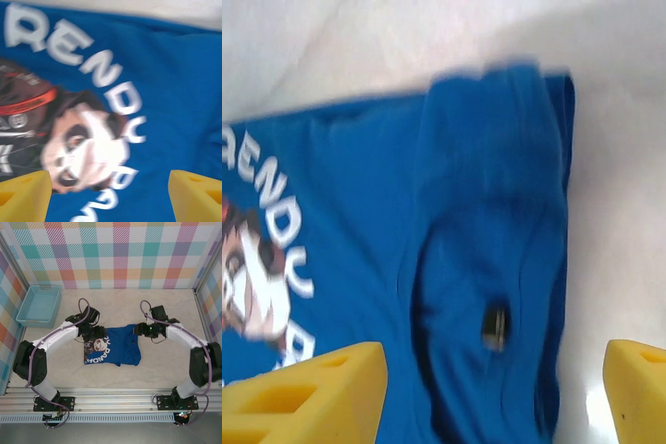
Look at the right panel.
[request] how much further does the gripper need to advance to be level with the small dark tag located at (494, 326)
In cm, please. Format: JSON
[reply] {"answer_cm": 6}
